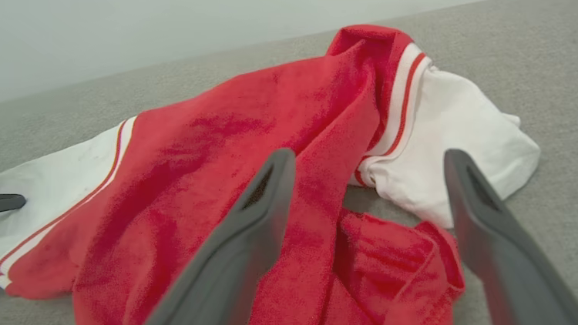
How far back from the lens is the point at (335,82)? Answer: 20.1 centimeters
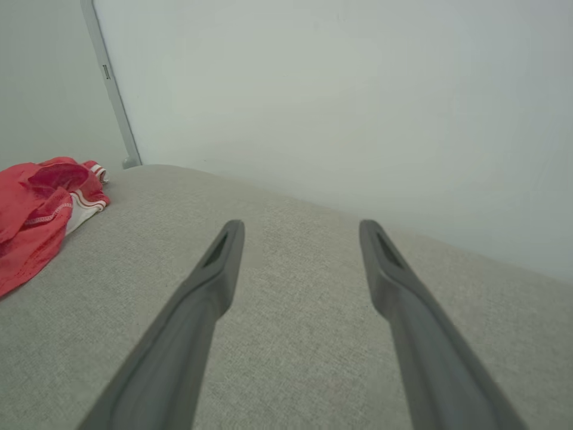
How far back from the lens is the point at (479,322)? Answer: 22.6 centimeters
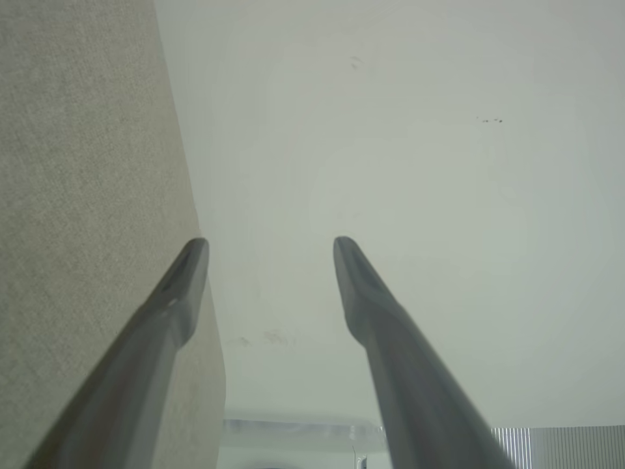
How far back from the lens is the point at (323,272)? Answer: 77.6 centimeters
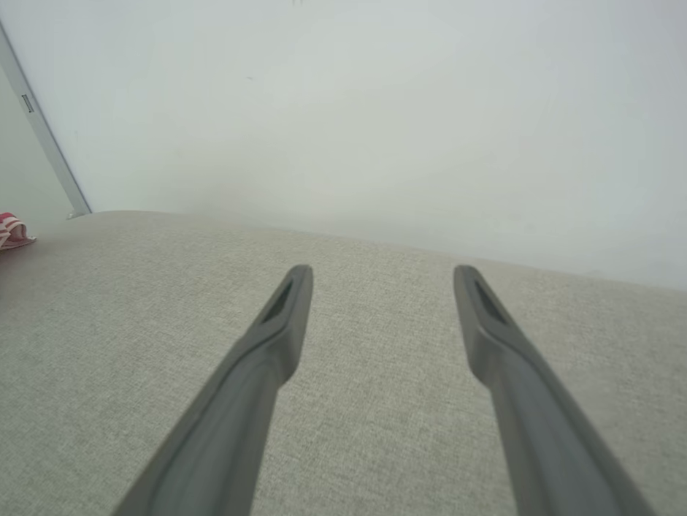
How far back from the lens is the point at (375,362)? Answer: 23.5 centimeters
